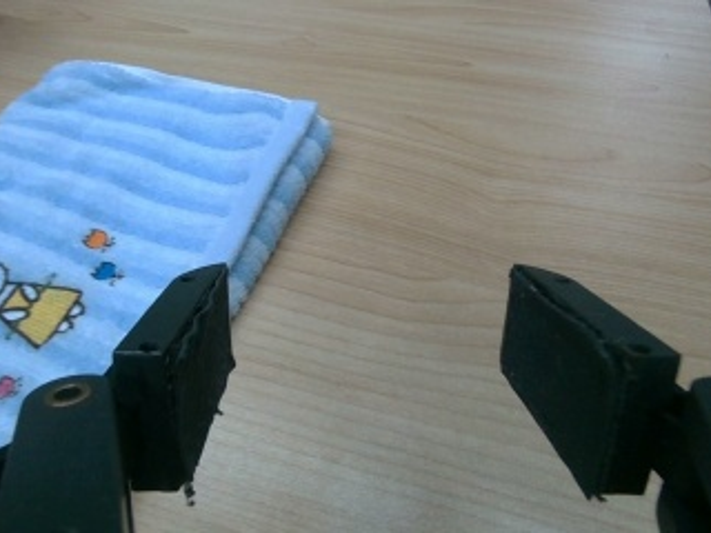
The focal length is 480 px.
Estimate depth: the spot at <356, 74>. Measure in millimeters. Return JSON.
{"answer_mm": 267}
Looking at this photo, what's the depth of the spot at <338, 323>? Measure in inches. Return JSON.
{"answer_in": 6.8}
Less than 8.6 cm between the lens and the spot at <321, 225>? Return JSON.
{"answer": false}
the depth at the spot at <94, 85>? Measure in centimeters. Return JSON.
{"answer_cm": 22.6}
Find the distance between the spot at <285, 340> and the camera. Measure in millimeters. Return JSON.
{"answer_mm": 167}
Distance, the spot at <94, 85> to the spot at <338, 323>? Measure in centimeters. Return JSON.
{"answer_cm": 17.1}
